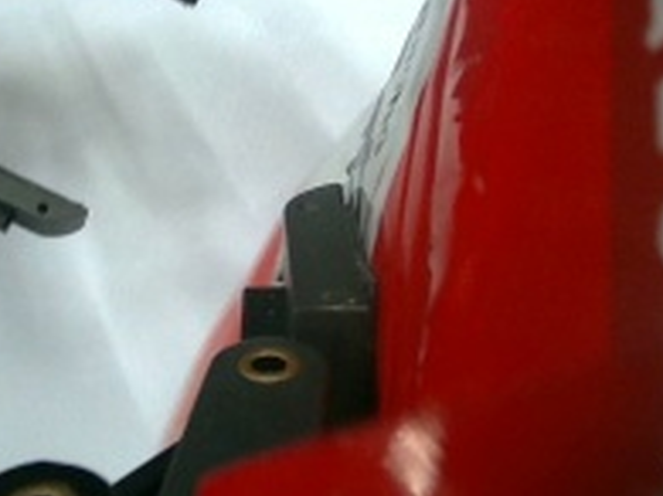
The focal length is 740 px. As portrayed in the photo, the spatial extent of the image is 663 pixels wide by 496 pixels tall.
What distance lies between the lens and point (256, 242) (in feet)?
0.89

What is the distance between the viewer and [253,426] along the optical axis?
2.74 inches

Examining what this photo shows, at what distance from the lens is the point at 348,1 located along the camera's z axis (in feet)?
1.08

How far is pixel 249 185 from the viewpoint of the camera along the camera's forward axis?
28.5 cm

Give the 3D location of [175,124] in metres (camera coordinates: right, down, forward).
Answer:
(-0.066, -0.053, 0.307)

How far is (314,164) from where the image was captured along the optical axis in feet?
0.94

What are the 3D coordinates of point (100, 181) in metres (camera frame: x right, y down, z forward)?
(-0.095, -0.027, 0.296)

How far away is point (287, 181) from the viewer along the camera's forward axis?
11.17 inches

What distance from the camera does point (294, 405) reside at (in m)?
0.07

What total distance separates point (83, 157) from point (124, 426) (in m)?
0.12

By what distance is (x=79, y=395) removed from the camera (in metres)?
0.25

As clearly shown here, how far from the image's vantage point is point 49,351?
0.849 feet

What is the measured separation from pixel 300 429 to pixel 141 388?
7.52 inches

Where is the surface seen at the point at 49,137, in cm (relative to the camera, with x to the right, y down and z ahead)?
(-12.3, -4.8, 31.2)

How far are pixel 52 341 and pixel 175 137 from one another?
0.10 metres
